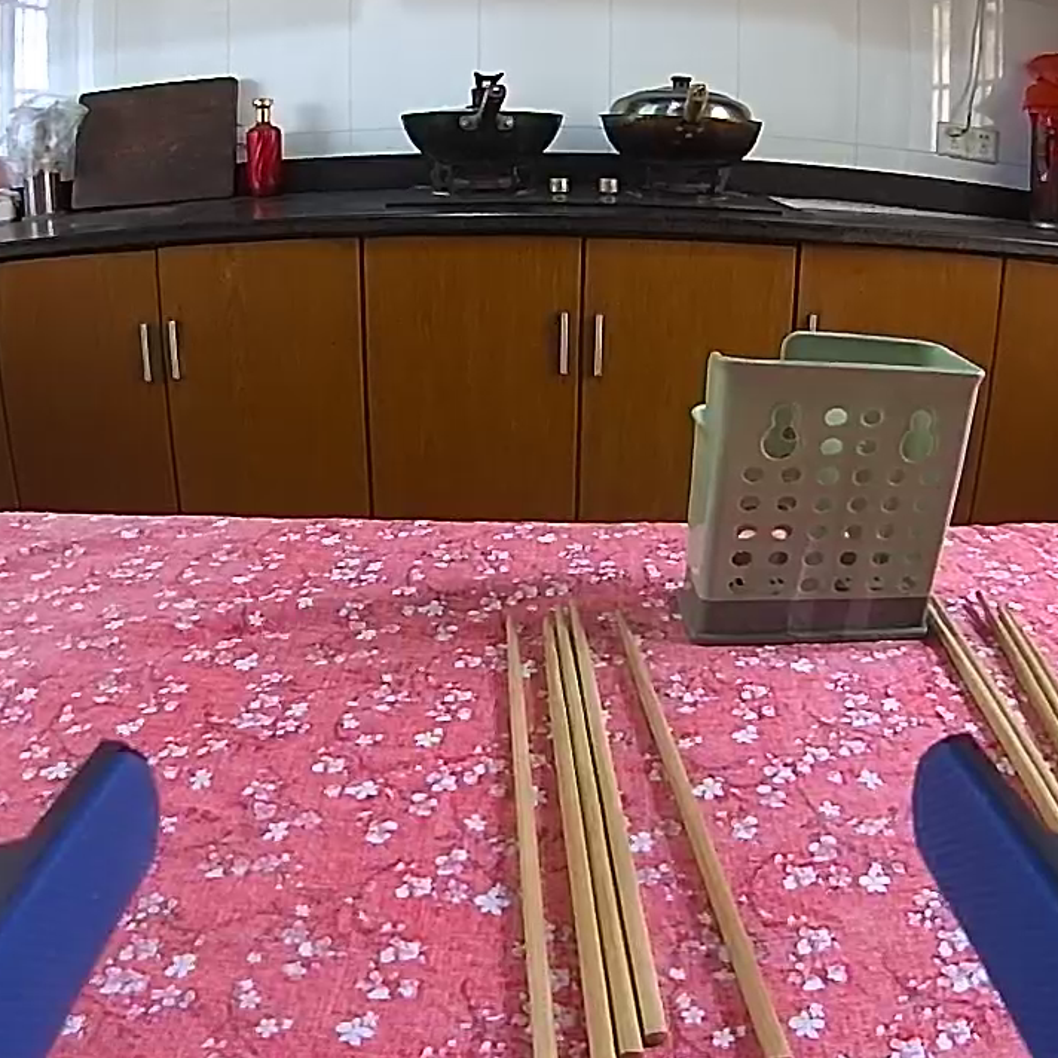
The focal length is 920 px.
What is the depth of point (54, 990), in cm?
7.5
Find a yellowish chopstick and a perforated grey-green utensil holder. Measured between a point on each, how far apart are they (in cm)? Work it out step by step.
Yellowish chopstick: pixel (590, 691), depth: about 39.2 cm
Perforated grey-green utensil holder: pixel (829, 456), depth: about 40.7 cm
Gap across the image: about 15.2 cm
Depth gap = 40.7 - 39.2 = 1.5 cm
Total distance = sqrt(gap across the image^2 + depth gap^2) = sqrt(15.2^2 + 1.5^2) = 15.3 cm
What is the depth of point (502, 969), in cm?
25.1
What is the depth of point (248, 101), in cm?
194.0
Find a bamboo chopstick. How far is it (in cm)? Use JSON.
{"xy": [664, 745], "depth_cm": 35.6}
